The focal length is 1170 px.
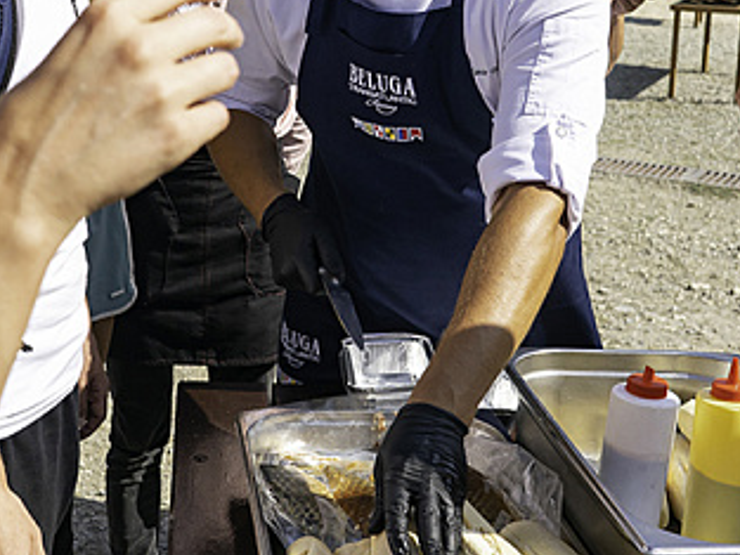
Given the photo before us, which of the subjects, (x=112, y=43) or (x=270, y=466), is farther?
(x=270, y=466)

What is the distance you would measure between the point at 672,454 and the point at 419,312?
0.74m

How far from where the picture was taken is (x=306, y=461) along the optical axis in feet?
5.59

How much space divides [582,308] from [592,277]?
12.9ft

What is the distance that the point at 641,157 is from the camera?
8.80 m

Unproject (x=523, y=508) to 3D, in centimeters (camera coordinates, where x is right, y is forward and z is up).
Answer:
(20, 160, -31)

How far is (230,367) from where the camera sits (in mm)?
3368

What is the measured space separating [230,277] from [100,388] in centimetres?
80

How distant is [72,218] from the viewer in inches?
29.7

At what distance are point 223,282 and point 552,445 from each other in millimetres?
1731

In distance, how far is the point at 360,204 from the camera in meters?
2.28

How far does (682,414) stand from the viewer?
67.2 inches

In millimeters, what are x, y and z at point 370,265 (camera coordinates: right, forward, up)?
(-1, 2303, 24)

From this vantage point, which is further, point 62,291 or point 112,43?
point 62,291

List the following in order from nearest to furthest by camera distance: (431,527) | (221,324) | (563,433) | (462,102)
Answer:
1. (431,527)
2. (563,433)
3. (462,102)
4. (221,324)

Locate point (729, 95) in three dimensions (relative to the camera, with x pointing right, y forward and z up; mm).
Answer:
(3307, 10937, 1689)

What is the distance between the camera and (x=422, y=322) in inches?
90.1

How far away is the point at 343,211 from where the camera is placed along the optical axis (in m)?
2.31

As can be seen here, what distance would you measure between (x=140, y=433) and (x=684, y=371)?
1706mm

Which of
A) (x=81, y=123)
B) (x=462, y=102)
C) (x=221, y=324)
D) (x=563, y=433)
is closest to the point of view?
(x=81, y=123)

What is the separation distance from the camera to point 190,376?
469cm

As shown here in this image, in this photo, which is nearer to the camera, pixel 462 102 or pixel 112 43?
pixel 112 43

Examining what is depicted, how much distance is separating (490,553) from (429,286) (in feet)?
3.06
